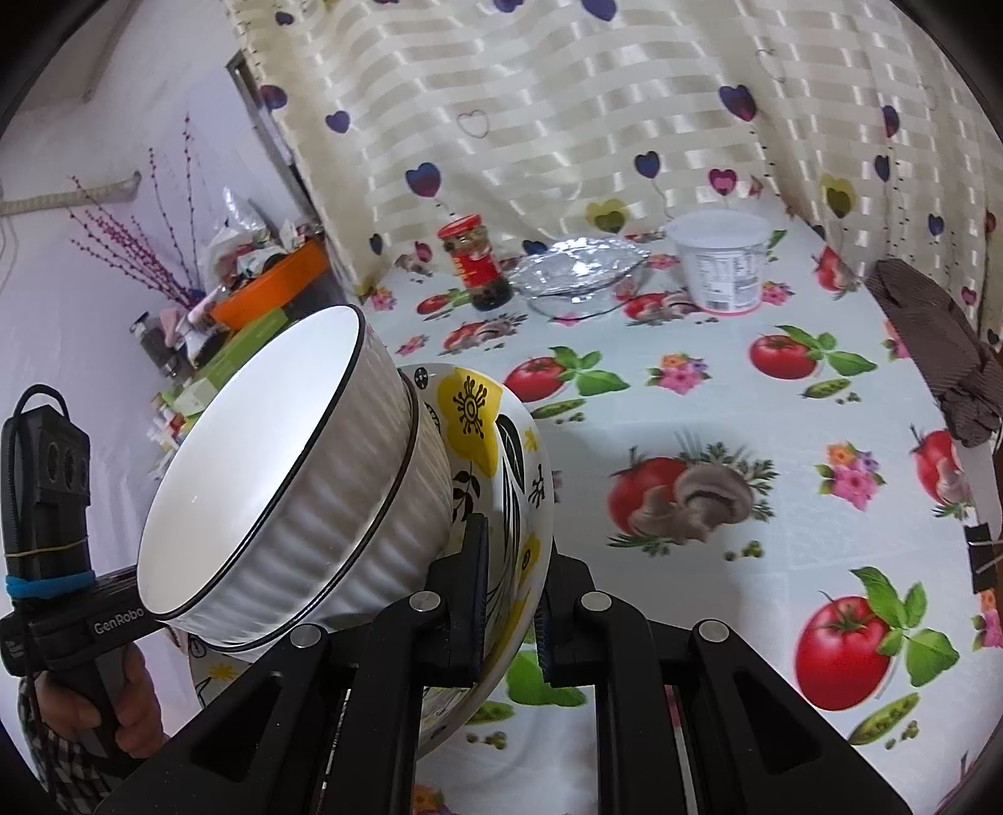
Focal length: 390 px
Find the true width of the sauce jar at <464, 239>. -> Approximately 5.5 cm
